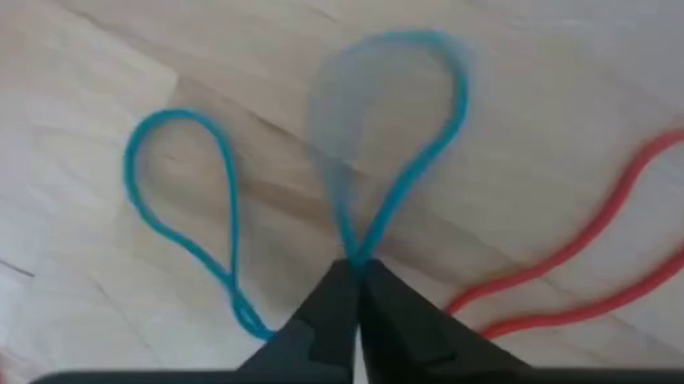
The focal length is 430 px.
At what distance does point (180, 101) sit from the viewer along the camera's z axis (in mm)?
96

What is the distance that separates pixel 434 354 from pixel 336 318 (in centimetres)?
1.7

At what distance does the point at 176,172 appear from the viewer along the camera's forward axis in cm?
9.9

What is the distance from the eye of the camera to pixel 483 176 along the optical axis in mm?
100

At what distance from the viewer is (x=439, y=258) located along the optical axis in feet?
0.342

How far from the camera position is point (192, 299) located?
0.349 feet

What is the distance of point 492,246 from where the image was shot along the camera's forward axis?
0.104 meters

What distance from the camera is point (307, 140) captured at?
98 mm

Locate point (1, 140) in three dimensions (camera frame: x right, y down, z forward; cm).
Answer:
(-8.1, -1.2, 9.7)

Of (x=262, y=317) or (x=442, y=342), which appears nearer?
(x=442, y=342)

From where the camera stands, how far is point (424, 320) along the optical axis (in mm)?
71

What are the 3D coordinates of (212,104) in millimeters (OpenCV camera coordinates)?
(-29, -20, 96)

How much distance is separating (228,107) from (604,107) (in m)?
0.083

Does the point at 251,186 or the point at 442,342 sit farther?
the point at 251,186

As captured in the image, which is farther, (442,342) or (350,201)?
(350,201)

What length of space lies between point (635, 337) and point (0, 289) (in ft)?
0.536

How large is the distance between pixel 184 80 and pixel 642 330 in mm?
126
